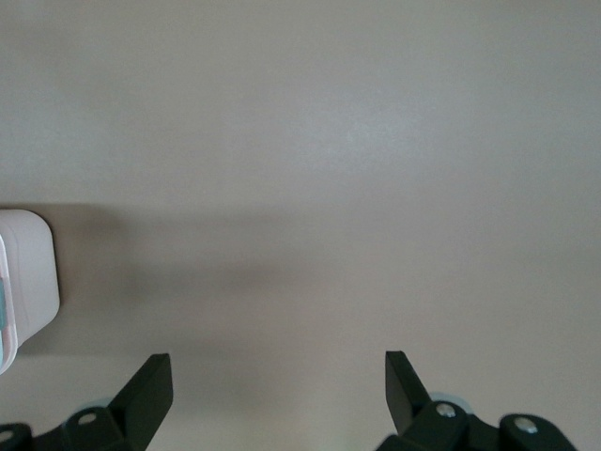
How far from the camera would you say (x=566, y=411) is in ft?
2.11

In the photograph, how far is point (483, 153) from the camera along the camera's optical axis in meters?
0.57

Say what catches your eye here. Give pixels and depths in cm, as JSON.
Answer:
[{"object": "box", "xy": [25, 281], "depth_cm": 50.1}]

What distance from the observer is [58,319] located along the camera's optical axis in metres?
0.61

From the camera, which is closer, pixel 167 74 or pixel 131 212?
pixel 167 74

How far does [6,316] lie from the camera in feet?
1.50

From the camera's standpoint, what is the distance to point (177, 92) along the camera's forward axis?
21.83 inches

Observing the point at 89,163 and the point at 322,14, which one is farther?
the point at 89,163

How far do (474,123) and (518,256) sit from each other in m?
0.23

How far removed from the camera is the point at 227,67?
1.799ft

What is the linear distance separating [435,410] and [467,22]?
59.8cm

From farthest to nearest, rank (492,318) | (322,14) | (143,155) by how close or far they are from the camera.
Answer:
(492,318)
(143,155)
(322,14)

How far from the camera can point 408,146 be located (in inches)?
22.36

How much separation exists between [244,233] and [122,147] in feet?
0.77

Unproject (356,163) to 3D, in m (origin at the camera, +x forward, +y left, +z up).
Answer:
(0.572, -0.084, 0.101)

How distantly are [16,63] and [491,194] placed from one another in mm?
763

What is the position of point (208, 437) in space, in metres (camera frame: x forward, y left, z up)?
(0.652, 0.172, -0.381)

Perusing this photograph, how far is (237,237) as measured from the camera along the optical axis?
0.59 m
